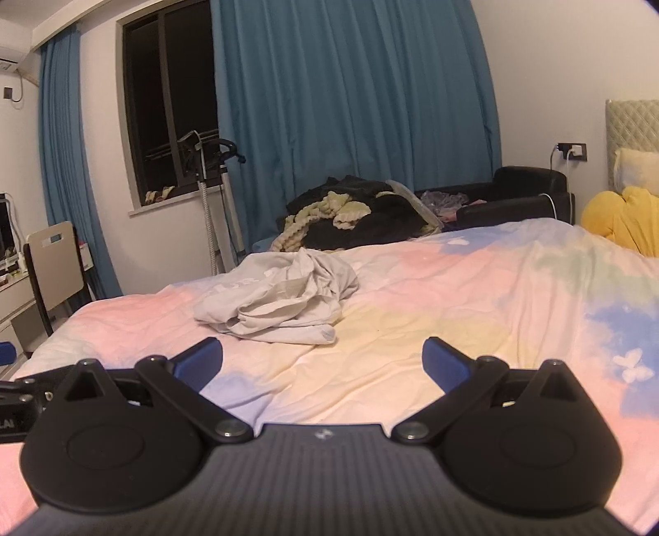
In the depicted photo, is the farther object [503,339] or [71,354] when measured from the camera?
[71,354]

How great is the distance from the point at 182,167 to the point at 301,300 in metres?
1.61

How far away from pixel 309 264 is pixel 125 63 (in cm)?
209.7

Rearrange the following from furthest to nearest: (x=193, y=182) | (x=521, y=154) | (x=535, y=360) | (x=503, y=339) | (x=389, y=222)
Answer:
(x=193, y=182) → (x=521, y=154) → (x=389, y=222) → (x=503, y=339) → (x=535, y=360)

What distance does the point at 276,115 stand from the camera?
151.8 cm

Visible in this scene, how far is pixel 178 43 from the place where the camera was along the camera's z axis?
1.43 m

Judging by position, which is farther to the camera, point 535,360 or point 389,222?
point 389,222

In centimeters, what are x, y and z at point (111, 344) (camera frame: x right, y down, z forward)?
(-42.7, 15.5, 49.6)

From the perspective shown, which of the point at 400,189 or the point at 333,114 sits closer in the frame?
the point at 400,189

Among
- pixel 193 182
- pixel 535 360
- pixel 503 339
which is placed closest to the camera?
pixel 535 360

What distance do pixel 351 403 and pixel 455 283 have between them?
1.063 feet

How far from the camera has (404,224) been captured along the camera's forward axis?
50.37 inches

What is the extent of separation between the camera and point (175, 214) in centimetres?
169.1

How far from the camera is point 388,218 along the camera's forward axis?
1.27 meters

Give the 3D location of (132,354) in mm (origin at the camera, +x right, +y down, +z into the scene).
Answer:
(-346, 159, 463)

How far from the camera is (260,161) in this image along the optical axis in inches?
61.99

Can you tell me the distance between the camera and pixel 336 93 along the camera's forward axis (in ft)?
4.96

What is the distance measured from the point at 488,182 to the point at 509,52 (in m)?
0.85

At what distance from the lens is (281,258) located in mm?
641

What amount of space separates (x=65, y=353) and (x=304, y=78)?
1.63 m

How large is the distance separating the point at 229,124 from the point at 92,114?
1.07 metres

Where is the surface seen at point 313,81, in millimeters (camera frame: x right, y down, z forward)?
(-57, -1021, 1478)

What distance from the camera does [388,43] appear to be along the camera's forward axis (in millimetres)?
1390
